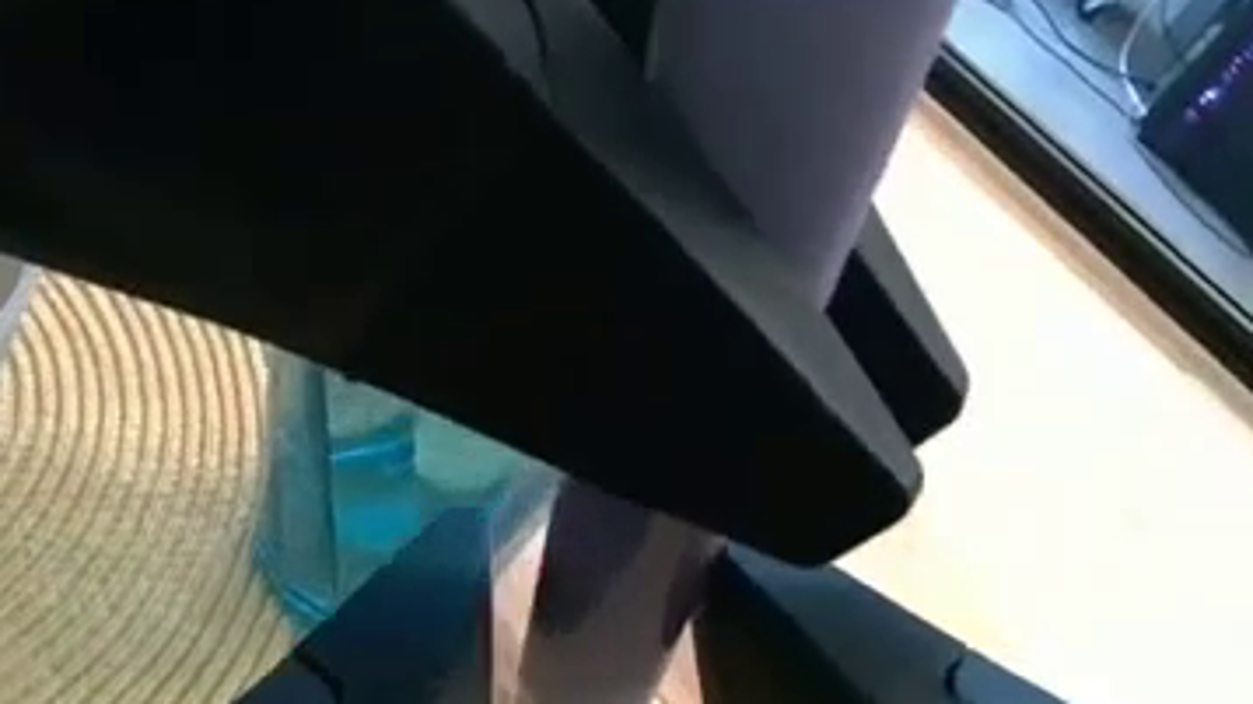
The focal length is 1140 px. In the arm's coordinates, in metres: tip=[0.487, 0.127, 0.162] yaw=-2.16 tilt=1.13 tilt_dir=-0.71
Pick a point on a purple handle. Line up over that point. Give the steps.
Purple handle: pixel (600, 618)
Spot straight below the gripper: (606, 549)
Offset right in the picture ≈ -0.003 m
Offset up in the picture ≈ -0.012 m
Picture right, in the arm's axes = (cos(yaw), sin(yaw)) = (cos(-2.16), sin(-2.16)) = (-0.556, -0.831)
Picture up, in the arm's axes = (-sin(yaw), cos(yaw)) = (0.831, -0.556)
Move = offset right × picture right + offset up × picture up = -0.003 × (-0.556, -0.831) + (-0.012) × (0.831, -0.556) = (-0.008, 0.009) m
New position = tip + move = (0.487, 0.127) + (-0.008, 0.009) = (0.479, 0.136) m
Length of the move = √((-0.008)² + 0.009²) = 0.012 m
Lined up before moving (within 0.02 m)? 0.012 < 0.02, so yes
